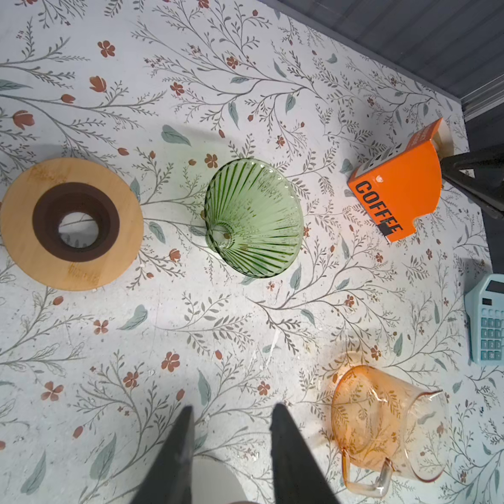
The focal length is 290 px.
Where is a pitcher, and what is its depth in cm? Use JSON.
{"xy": [387, 416], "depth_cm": 30.9}
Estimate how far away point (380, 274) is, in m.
0.420
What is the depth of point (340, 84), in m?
0.451
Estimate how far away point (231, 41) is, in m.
0.363
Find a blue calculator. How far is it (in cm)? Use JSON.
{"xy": [490, 300], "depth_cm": 49.9}
